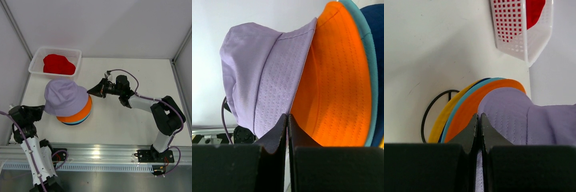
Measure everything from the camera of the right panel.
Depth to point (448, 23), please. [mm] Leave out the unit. 298
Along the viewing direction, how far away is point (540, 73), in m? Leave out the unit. 0.746
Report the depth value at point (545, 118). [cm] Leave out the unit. 18.1
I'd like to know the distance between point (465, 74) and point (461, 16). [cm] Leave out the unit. 12.5
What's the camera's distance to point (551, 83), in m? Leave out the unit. 0.750
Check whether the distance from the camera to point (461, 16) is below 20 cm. No
